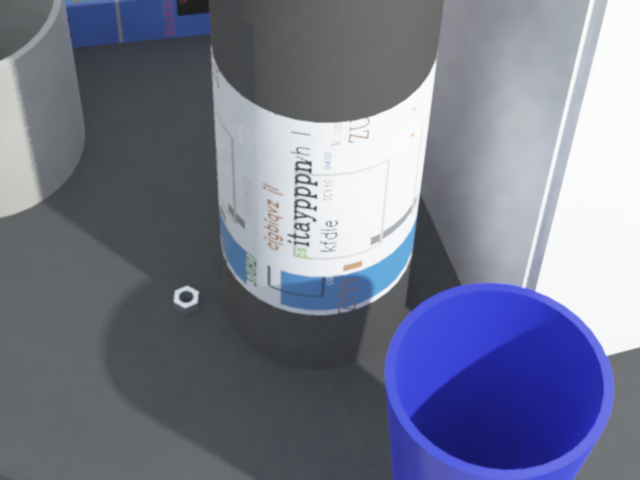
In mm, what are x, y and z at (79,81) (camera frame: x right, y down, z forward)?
(-112, -74, 676)

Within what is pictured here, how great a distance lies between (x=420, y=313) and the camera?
47.1cm

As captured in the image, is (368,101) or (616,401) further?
(616,401)

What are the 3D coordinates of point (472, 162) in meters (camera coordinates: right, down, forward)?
(0.059, -0.030, 0.560)

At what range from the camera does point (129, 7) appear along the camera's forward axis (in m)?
0.67

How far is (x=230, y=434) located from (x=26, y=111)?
0.505ft

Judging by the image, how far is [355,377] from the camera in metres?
0.58

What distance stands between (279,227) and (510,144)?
8.7 cm

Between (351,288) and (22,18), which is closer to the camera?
(351,288)

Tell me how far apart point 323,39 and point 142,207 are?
0.711 ft

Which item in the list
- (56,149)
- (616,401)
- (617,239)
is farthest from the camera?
(56,149)

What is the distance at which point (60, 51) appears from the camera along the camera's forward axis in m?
0.59

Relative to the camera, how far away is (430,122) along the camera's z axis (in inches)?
23.68

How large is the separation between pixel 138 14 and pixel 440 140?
0.558 feet

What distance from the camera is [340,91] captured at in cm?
45.3

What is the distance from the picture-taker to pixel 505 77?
50.3 cm

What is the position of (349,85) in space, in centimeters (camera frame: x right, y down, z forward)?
(0.9, -4.8, 45.2)

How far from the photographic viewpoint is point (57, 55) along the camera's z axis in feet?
1.93

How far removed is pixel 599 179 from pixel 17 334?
0.811 ft

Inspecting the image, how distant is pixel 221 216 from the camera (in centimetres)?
55.0

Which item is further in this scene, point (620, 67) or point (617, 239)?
point (617, 239)

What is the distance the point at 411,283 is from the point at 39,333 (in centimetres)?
15.5

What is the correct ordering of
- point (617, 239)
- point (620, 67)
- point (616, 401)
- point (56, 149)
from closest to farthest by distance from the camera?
point (620, 67), point (617, 239), point (616, 401), point (56, 149)
